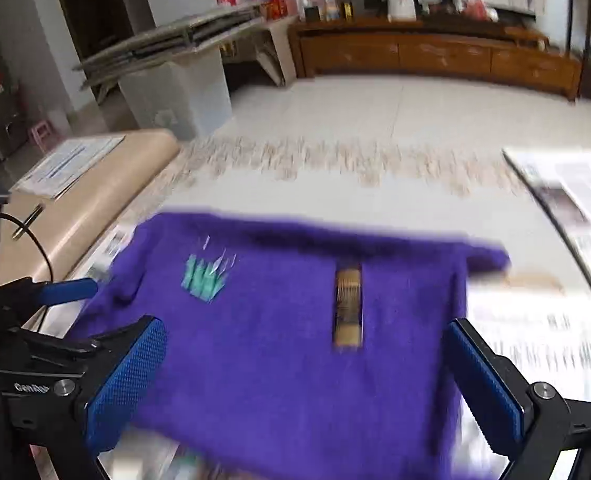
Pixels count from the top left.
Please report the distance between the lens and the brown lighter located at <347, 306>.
Around 10.1 inches.
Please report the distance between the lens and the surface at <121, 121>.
Around 89.9 inches.
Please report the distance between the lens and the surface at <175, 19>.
Around 87.1 inches.
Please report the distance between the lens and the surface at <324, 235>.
Around 11.5 inches.
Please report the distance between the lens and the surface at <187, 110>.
Around 55.0 inches.
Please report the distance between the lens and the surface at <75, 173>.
Around 19.2 inches.
